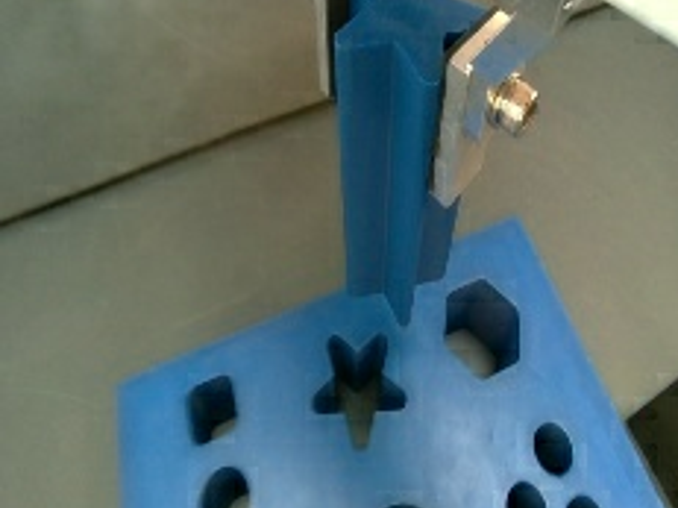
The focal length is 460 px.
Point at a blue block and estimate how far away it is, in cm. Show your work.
Pixel: (529, 471)
Endpoints: (121, 402), (609, 402)
Size in the image = 609 - 121 = 488 px
Actual size ≈ 24.3 cm
Distance from the camera = focal length · actual size / size in the image = 460 · 24.3 / 488 = 22.9 cm
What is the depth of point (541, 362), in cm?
23.9
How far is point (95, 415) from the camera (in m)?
0.268
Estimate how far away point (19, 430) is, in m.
0.264
